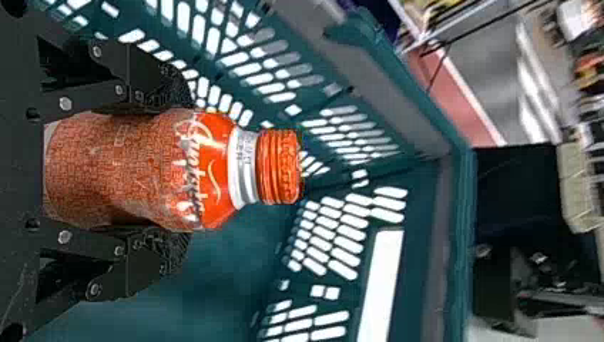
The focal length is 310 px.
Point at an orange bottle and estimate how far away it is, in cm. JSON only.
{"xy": [170, 168], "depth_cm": 13.1}
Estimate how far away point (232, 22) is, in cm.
22.9
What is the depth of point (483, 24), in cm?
265.1
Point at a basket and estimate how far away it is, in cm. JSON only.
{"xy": [274, 63], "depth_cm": 25.4}
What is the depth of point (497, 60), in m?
2.795
